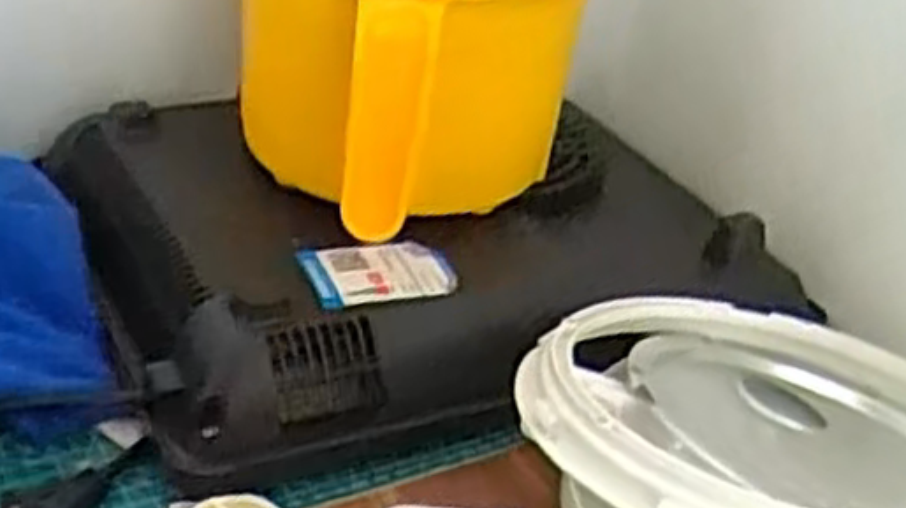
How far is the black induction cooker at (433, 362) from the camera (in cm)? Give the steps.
Edges: (131, 382), (755, 218)
Real span ~ 32.3 cm
Span in the image = sqrt((755 - 131)**2 + (382 - 218)**2) = 645 px
Focal length ~ 1280 px
Distance from the camera = focal length * real span / span in the image = 1280 * 32.3 / 645 = 64.1 cm
